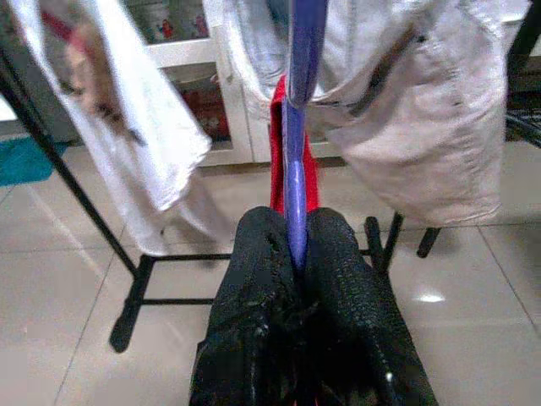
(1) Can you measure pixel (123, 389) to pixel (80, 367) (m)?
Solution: 0.127 metres.
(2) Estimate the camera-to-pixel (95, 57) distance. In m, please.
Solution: 0.378 metres.
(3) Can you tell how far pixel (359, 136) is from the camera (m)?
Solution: 0.468 metres.
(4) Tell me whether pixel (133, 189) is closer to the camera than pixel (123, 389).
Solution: Yes.
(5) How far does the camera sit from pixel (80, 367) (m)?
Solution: 0.781 metres.
